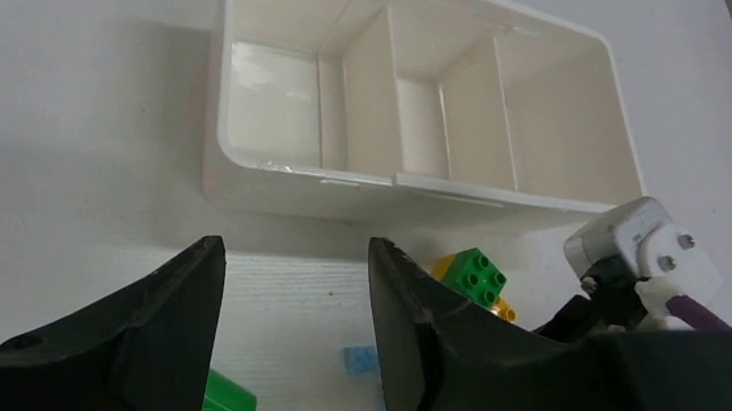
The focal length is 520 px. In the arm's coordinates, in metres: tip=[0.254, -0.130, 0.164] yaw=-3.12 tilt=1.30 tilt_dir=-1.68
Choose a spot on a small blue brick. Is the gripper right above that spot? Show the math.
Small blue brick: at (360, 358)
Where the gripper would land: (196, 319)
Gap right in the image: about 0.104 m
Gap up in the image: about -0.019 m
Image right, in the arm's axes = (cos(yaw), sin(yaw)) = (cos(-3.12), sin(-3.12)) = (-1.000, -0.022)
Image up, in the arm's axes = (-sin(yaw), cos(yaw)) = (0.022, -1.000)
Move = gap right * image right + gap up * image up = 0.104 * (-1.000, -0.022) + (-0.019) * (0.022, -1.000) = (-0.104, 0.017) m
New position = tip + move = (0.254, -0.130) + (-0.104, 0.017) = (0.150, -0.113) m
Length of the move = sqrt((-0.104)^2 + 0.017^2) = 0.105 m
Lined up (within 0.02 m)? 0.105 >= 0.02, so no
